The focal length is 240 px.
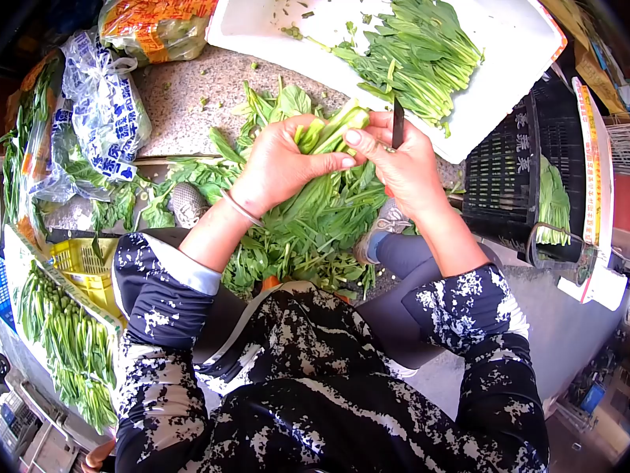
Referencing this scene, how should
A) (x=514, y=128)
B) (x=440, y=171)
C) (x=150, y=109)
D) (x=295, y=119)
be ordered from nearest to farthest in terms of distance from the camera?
(x=295, y=119) < (x=514, y=128) < (x=150, y=109) < (x=440, y=171)

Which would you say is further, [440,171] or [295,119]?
[440,171]

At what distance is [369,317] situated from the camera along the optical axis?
16.61 inches

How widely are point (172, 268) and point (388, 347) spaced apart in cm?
35.1

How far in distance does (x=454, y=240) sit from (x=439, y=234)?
1.9cm

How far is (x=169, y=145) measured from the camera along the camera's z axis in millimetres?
494

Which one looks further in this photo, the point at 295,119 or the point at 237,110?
the point at 237,110

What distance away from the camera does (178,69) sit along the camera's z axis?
456 millimetres

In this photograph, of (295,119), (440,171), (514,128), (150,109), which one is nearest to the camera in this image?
(295,119)

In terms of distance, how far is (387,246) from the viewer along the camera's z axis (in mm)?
564

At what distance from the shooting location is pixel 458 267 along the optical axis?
228mm

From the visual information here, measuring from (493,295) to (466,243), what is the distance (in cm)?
7.4

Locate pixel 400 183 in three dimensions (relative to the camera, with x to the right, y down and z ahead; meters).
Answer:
(0.079, -0.050, 0.213)

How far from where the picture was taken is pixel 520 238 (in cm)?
39.3

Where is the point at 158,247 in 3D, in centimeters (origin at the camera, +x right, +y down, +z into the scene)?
(-16.5, 1.0, 21.7)

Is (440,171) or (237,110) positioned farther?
(440,171)

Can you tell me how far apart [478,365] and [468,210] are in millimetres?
516

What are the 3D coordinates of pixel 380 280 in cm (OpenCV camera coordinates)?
(24.3, 16.1, 86.3)

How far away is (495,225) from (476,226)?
0.289 ft

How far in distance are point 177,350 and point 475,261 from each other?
1.130 ft

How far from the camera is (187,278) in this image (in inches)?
8.18

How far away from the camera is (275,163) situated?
0.213m

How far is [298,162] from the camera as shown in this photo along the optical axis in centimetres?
22.1
